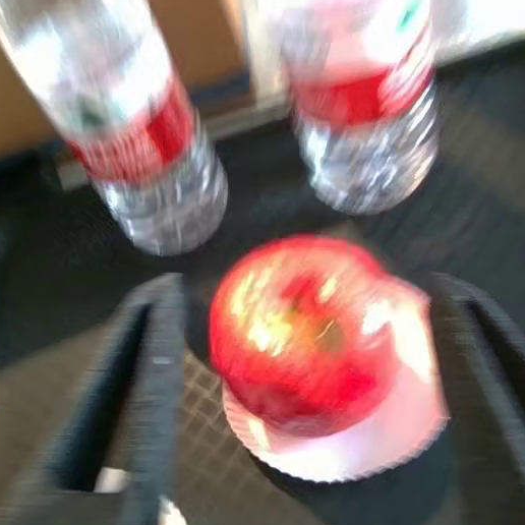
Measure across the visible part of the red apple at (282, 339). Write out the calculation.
Physical size ≈ 7.5 cm
Opposite edges: (211, 348), (390, 326)
Size in pixels = √((390 - 211)² + (348 - 326)²) = 180 px
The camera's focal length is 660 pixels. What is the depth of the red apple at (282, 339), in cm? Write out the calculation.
Distance from the camera = focal length · physical size / size in pixels = 660 · 7.5 / 180 = 27.5 cm
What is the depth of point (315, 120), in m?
0.335
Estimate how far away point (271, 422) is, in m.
0.281
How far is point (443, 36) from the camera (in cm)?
43.8
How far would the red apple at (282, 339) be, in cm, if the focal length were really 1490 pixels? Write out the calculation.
Distance from the camera = focal length · physical size / size in pixels = 1490 · 7.5 / 180 = 62.1 cm
